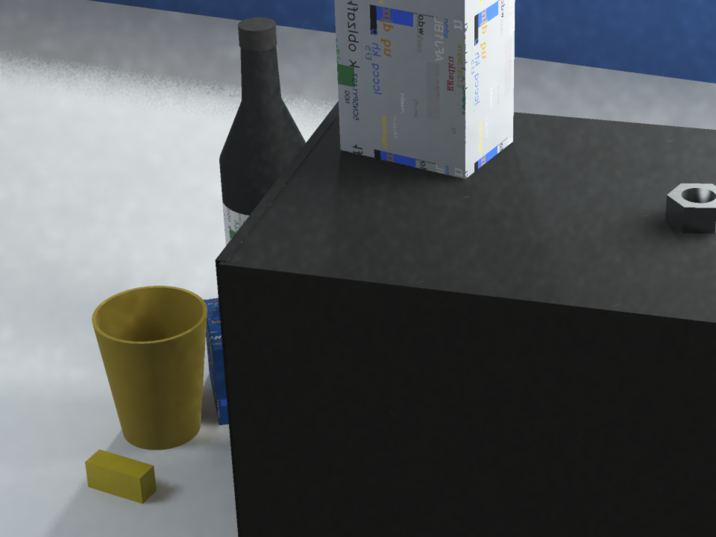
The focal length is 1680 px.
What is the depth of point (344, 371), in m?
0.980
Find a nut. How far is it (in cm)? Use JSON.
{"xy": [692, 208], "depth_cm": 97.7}
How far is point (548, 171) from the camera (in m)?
1.064
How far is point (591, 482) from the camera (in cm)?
96.6
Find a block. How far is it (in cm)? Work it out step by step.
Position in the image: (121, 476)
Endpoints: (85, 465), (155, 487)
Size in pixels = sqrt((155 - 85)^2 + (487 - 465)^2) = 73 px
True size ≈ 5.7 cm
Distance = focal length * true size / size in pixels = 1680 * 5.7 / 73 = 131.2 cm
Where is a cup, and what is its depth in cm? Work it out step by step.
Position in the image: (154, 368)
Endpoints: (149, 286), (149, 449)
Size in pixels = 449 - 286 = 163 px
True size ≈ 13.0 cm
Distance = focal length * true size / size in pixels = 1680 * 13.0 / 163 = 134.0 cm
